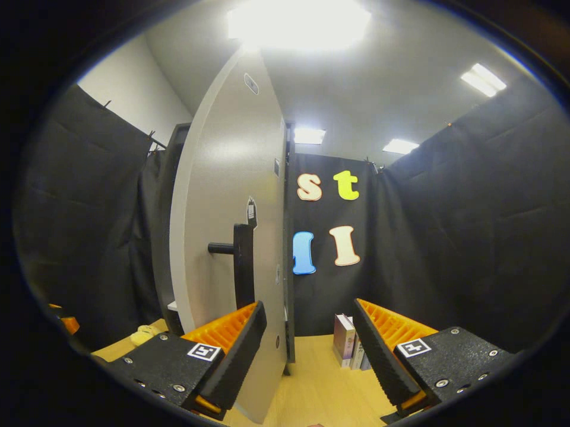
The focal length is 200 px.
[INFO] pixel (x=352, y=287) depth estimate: 98.5 centimeters
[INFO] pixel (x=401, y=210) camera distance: 98.4 centimeters
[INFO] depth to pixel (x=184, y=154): 12.1 centimeters
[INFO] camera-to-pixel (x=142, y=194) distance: 100.5 centimeters
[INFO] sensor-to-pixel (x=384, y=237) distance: 103.5 centimeters
